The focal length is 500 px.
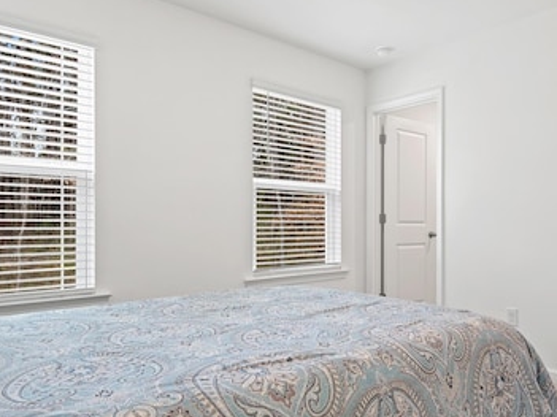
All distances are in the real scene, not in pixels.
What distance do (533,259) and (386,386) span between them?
233 centimetres

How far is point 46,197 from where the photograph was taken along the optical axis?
2957 mm

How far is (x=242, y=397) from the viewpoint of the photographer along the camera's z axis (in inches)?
41.2

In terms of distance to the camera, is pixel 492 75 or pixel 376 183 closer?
pixel 492 75

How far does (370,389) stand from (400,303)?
32.5 inches

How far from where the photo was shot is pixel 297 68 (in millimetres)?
3984

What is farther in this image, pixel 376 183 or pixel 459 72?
pixel 376 183

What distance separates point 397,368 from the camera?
1299 mm

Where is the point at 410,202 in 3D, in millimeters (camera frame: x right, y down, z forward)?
(1262, -59, 4577)

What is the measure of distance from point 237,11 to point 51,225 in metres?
1.75

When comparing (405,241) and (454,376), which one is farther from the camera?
(405,241)

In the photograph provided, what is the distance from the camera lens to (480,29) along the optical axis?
3418 mm

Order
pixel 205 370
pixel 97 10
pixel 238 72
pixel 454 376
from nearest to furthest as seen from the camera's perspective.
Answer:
pixel 205 370
pixel 454 376
pixel 97 10
pixel 238 72

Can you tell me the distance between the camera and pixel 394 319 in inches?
65.7

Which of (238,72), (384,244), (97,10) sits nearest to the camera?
(97,10)

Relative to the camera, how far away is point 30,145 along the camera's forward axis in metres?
2.91

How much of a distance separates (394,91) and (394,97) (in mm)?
57

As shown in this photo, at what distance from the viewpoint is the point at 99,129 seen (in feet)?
10.1

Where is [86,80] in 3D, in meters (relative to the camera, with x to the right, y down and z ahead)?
(-1.05, -0.72, 3.07)

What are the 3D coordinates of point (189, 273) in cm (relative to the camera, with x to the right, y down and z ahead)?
(-55, 43, 338)

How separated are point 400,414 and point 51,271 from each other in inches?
90.3

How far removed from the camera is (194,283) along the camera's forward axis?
3.40 m

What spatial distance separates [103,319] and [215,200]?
167cm
